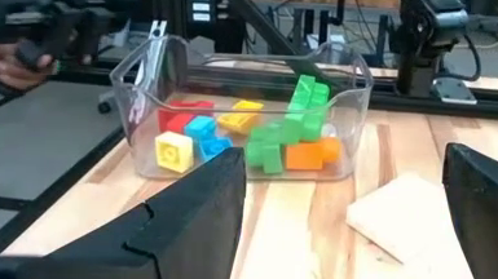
Q: Give the depth of the yellow brick located at (173, 145) relative to the camera. In centimetres, please.
A: 40.7
Q: Verify: width of the yellow brick located at (173, 145) > 5.3 centimeters?
A: no
